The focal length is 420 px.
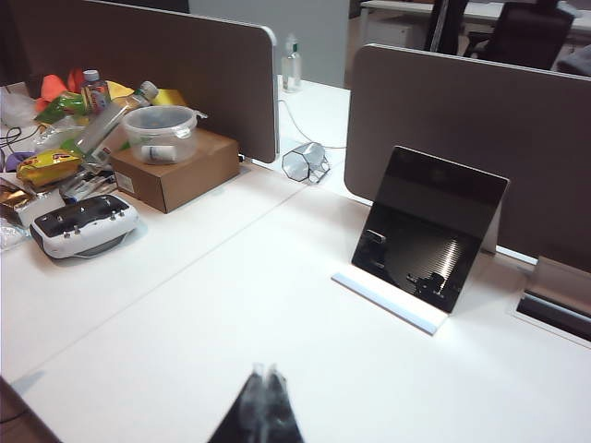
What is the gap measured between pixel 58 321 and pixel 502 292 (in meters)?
0.732

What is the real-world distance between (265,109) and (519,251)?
0.587 m

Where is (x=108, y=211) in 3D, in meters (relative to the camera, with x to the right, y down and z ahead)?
(-0.376, -0.016, 0.825)

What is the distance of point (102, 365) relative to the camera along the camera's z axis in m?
0.612

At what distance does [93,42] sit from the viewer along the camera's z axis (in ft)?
3.934

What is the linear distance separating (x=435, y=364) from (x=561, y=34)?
74.80 inches

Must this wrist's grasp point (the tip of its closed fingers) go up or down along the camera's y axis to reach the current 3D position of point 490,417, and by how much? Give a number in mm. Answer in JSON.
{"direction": "down", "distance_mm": 209}

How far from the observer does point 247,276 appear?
2.494 ft

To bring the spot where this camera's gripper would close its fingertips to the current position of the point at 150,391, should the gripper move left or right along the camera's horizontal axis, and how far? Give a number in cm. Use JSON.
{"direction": "left", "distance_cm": 19.4}

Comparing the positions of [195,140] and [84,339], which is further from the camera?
[195,140]

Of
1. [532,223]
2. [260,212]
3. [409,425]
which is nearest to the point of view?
[409,425]

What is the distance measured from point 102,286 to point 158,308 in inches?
5.15

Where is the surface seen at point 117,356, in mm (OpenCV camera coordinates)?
(-270, 202, 623)

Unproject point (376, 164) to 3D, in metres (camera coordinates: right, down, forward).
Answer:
(0.151, -0.111, 0.837)

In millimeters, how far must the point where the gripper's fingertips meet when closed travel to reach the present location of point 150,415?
530

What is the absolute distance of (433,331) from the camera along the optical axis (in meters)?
0.637

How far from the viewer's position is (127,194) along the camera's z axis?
3.286 ft

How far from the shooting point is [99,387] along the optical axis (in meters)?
0.581

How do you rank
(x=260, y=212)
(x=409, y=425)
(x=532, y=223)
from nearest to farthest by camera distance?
1. (x=409, y=425)
2. (x=532, y=223)
3. (x=260, y=212)

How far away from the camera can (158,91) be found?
1.029m

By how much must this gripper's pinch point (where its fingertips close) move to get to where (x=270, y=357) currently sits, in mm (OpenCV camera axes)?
(-36, 163, 515)

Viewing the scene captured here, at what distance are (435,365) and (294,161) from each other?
1.934 ft

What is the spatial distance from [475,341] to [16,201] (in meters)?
0.915

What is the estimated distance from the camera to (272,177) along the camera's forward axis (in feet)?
3.497

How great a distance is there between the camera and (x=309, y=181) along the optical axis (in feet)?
3.361

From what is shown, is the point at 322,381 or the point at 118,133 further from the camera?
the point at 118,133
